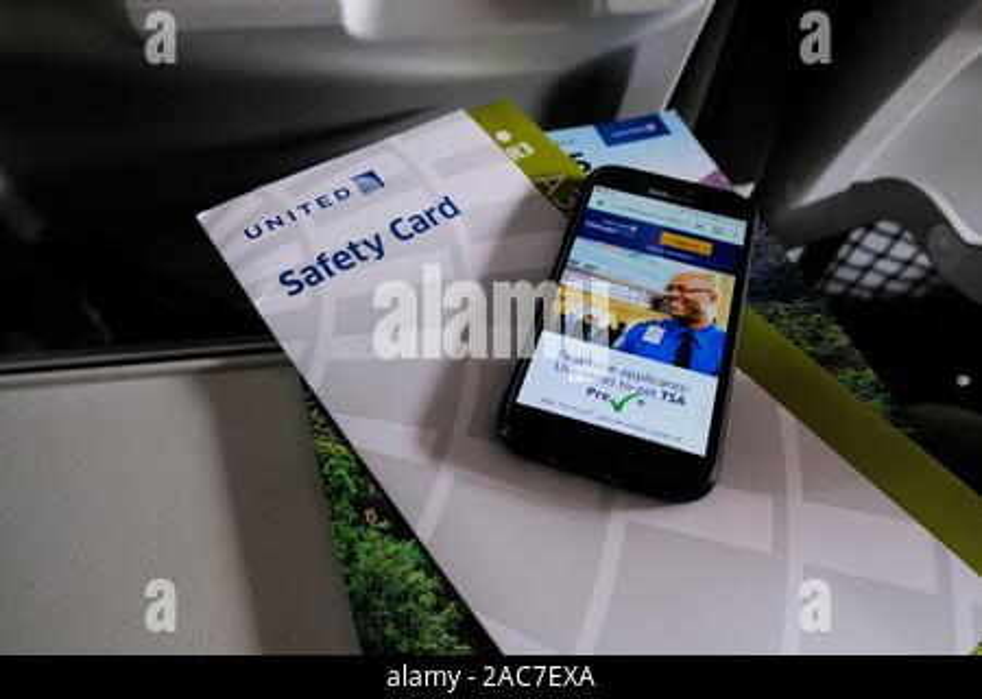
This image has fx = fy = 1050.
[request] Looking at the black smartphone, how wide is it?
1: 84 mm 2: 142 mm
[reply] 1: 84 mm
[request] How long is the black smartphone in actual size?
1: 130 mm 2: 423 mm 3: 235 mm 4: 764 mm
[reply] 1: 130 mm
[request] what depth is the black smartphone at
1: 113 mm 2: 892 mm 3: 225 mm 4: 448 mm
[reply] 4: 448 mm
